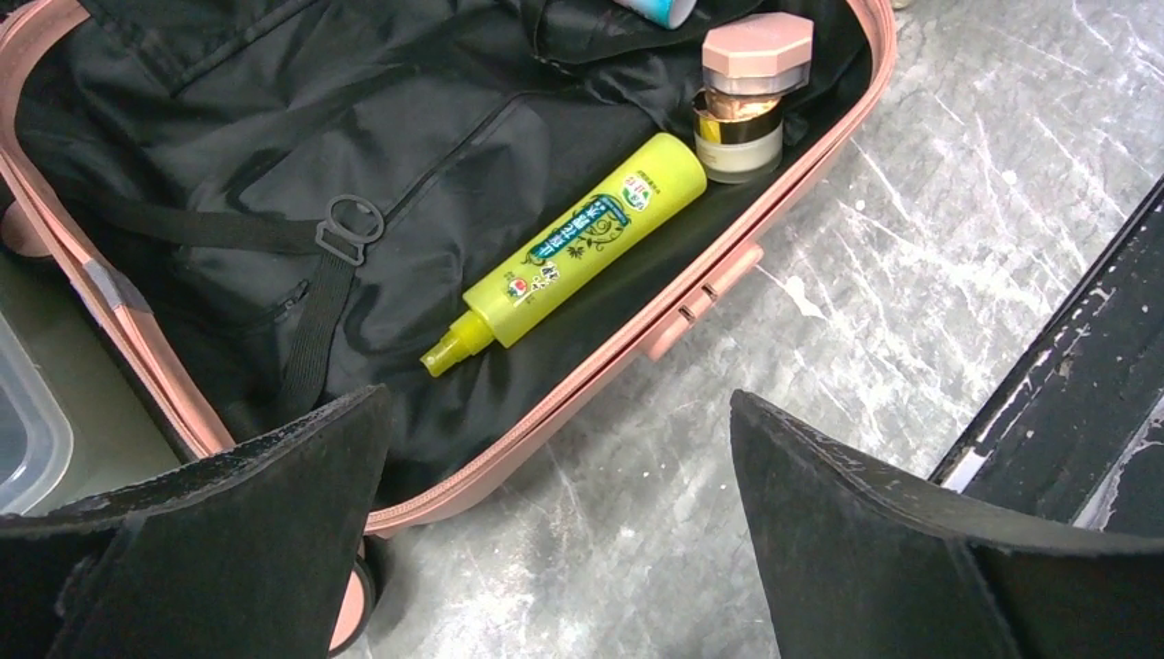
**Not the length, the width: how wide is the yellow-green spray bottle seen at 584,254? Report lengths in m.**
0.04 meters

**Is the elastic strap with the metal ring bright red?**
No, the strap with the ring is black.

**Depth estimate for the yellow-green spray bottle seen at 584,254, please. Report lengths in m.**
0.36 meters

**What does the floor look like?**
The floor is a grey, marbled surface with pale streaks and specks.

**Measure the yellow-green spray bottle seen at 584,254 for me, longest side. Report lengths in m.**
0.21 meters

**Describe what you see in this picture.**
An open suitcase with a pink rim and a black lining holds a yellow-green bottle, some small jars and part of a blue item at the top edge. A clear plastic container sits at the left, and a scuffed black object is on the right. Two dark gripper fingers reach in from the bottom.

